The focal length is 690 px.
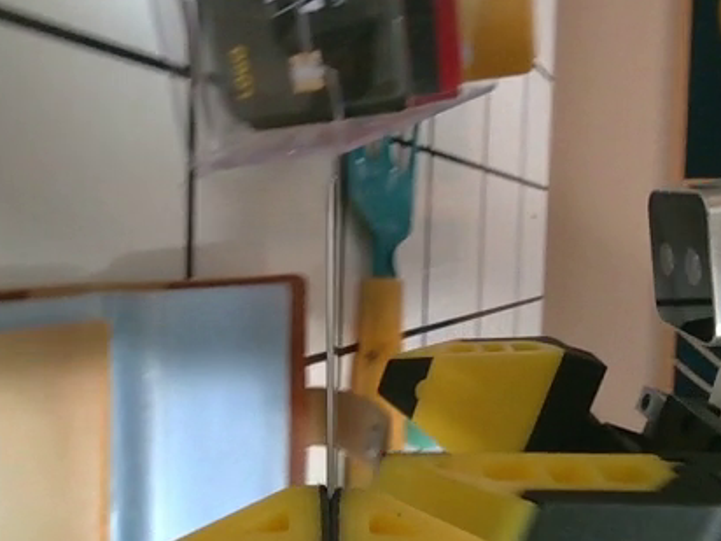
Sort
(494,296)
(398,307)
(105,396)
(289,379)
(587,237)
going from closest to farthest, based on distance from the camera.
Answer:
1. (105,396)
2. (289,379)
3. (398,307)
4. (494,296)
5. (587,237)

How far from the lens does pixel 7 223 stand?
159 millimetres

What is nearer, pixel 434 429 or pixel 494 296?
pixel 434 429

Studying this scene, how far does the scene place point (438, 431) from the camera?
0.244 metres

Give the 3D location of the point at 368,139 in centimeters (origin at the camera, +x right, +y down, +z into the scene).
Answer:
(0.2, -4.3, 23.0)

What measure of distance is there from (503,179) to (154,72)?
14.17 inches

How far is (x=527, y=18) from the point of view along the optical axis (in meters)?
0.251

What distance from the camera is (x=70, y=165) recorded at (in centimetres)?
17.4

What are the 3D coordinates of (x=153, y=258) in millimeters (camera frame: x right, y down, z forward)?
(-61, -4, 202)

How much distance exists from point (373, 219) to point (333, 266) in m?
0.033

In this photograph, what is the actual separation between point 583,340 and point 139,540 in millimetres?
578

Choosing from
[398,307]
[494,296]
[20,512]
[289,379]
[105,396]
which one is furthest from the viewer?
[494,296]

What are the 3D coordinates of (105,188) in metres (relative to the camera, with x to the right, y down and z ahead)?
(-0.069, -0.022, 0.185)

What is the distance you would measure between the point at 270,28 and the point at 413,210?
0.160 metres

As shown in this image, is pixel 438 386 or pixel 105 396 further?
pixel 438 386

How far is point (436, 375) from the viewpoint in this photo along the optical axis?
0.792 ft

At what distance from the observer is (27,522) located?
0.154 meters

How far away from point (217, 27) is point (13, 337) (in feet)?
0.369

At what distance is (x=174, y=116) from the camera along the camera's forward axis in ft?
0.677

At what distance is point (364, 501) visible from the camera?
0.086 m

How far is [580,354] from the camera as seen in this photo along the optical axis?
9.63 inches

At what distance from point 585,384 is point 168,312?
0.465 ft

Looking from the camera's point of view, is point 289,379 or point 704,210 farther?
point 289,379
